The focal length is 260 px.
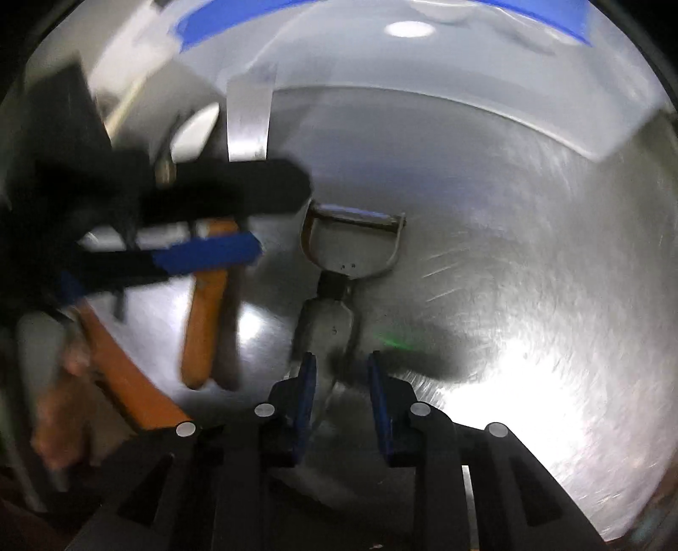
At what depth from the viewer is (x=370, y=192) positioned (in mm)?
163

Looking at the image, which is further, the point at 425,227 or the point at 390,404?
the point at 425,227

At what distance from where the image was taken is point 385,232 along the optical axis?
0.503 ft

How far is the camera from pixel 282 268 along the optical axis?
172 mm

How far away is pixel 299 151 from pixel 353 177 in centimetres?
5.2

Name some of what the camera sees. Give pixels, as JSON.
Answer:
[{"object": "peeler", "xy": [339, 271]}]

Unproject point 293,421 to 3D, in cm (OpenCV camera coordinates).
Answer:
(-1.5, 4.3, 7.6)

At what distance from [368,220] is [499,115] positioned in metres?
0.135

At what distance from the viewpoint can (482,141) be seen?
5.52 inches

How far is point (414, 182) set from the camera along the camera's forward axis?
0.155 m

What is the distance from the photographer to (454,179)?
146 mm

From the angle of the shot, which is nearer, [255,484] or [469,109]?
[255,484]

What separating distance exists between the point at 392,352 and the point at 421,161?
0.409 feet

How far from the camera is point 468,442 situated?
64 mm

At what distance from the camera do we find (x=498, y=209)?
136 mm

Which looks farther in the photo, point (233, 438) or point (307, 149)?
point (307, 149)

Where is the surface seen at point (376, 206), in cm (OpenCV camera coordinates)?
(2.4, -5.2, 16.1)
